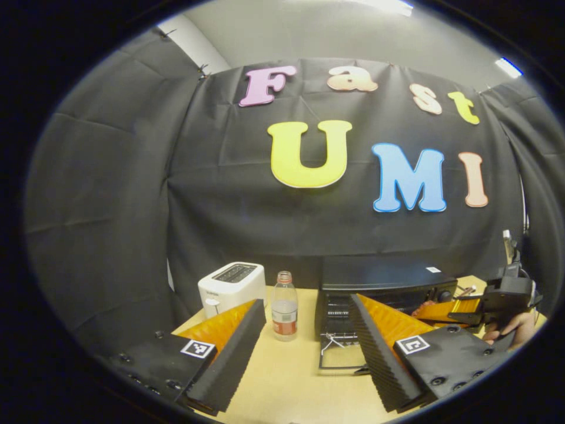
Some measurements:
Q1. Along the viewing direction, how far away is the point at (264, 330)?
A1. 44.3 centimetres

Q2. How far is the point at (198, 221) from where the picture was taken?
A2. 79.2 centimetres

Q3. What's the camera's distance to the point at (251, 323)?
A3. 10.7 centimetres

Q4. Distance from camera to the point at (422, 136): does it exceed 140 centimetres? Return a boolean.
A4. False

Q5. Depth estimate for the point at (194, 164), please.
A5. 79.3 centimetres

